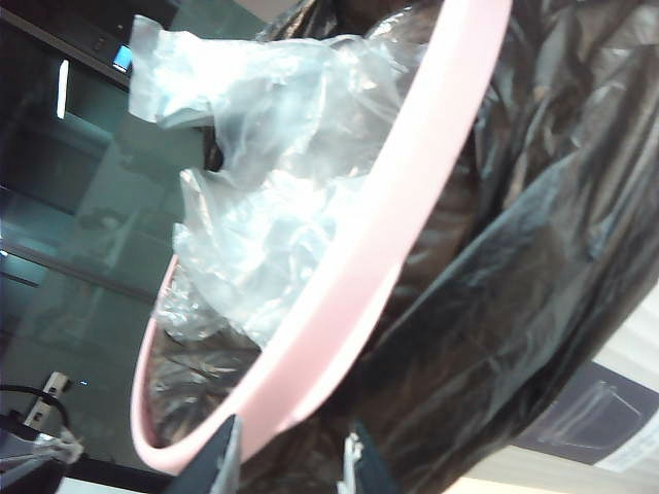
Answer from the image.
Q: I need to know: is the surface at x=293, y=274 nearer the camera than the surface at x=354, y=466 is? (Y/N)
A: N
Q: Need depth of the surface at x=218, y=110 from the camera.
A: 160 mm
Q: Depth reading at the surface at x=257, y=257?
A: 166 mm
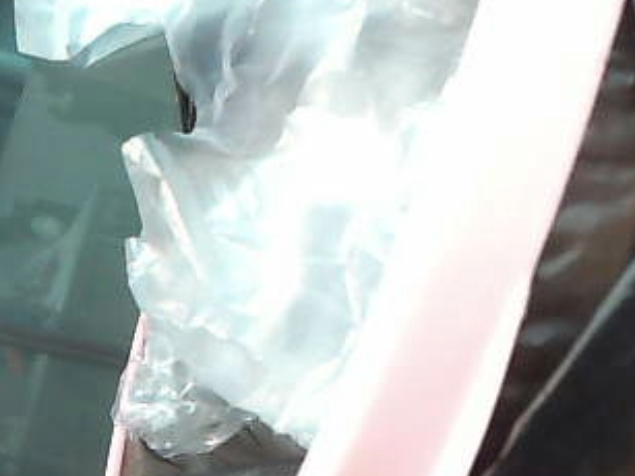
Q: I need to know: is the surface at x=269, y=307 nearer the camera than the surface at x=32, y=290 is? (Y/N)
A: Y
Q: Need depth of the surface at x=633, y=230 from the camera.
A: 101 mm
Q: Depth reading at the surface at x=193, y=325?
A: 184 mm
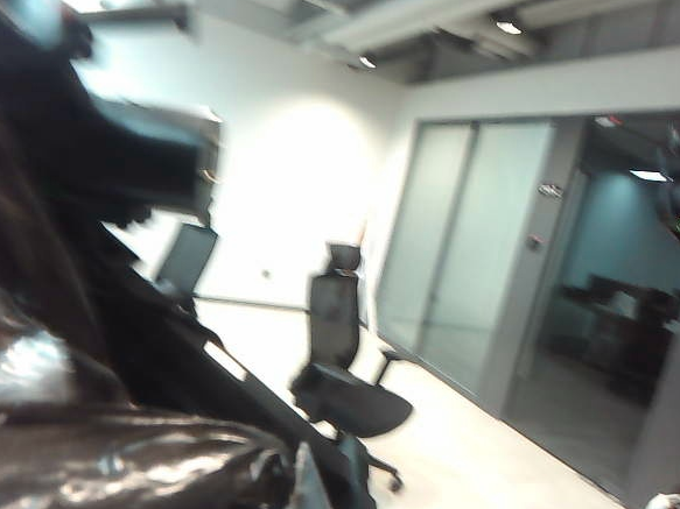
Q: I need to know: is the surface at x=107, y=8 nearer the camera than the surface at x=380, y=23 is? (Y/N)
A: Y
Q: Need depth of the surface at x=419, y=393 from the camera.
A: 4081 mm
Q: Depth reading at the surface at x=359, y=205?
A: 5708 mm
